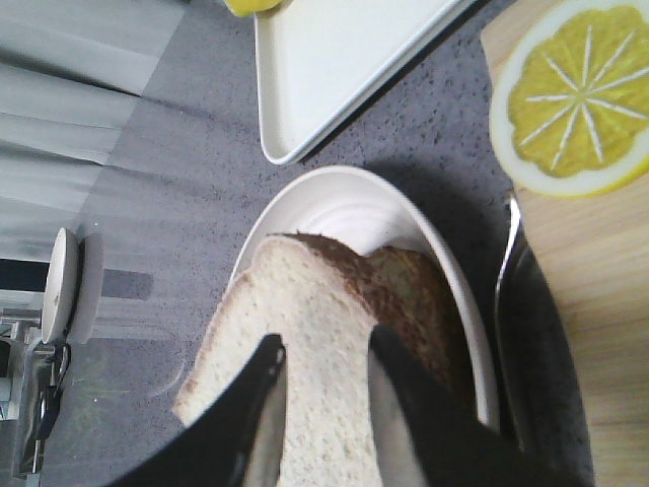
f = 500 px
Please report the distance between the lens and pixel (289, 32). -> Looks like 34.2 cm.
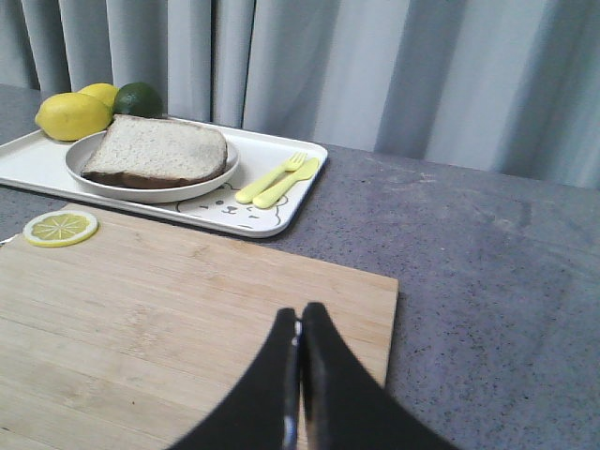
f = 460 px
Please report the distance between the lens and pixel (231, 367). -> Looks like 29.8 cm.
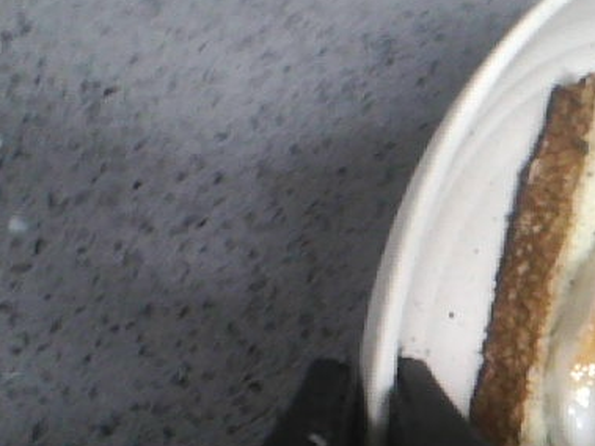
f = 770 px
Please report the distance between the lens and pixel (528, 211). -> Looks like 15.8 cm.
